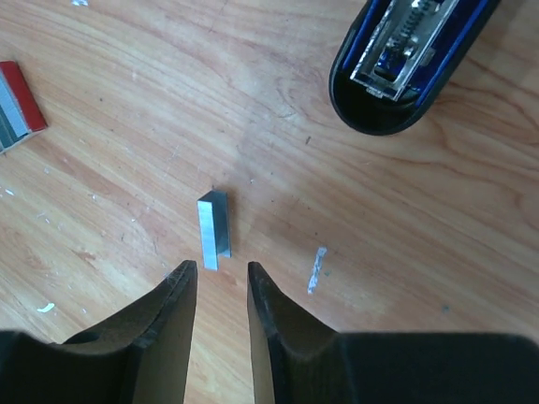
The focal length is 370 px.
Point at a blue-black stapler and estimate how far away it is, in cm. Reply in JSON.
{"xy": [402, 49], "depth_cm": 8.7}
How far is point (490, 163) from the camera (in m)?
0.111
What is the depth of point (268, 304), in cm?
9.7
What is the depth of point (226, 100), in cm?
14.4
